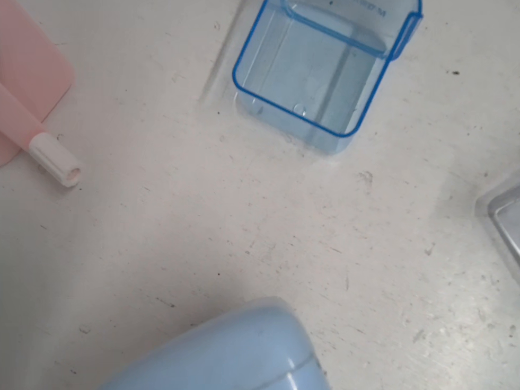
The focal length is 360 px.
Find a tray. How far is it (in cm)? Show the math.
Pixel: (317, 59)
Edges: (259, 9), (384, 75)
Apparent size = √((384 − 259)² + (75 − 9)²) = 141 px
Actual size ≈ 6.2 cm
Distance = focal length × actual size ÷ apparent size = 360 × 6.2 ÷ 141 = 15.8 cm
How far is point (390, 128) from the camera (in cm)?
15.3
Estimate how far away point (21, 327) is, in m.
0.159
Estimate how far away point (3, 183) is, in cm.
16.6
